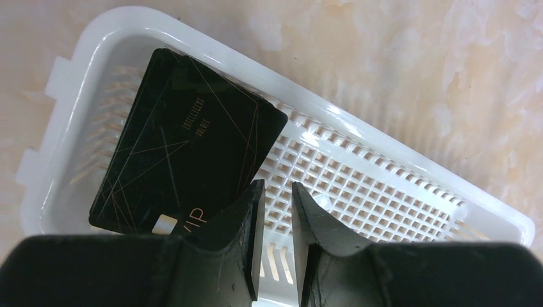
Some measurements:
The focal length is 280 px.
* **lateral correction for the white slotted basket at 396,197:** Right
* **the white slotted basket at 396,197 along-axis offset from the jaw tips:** 18 mm
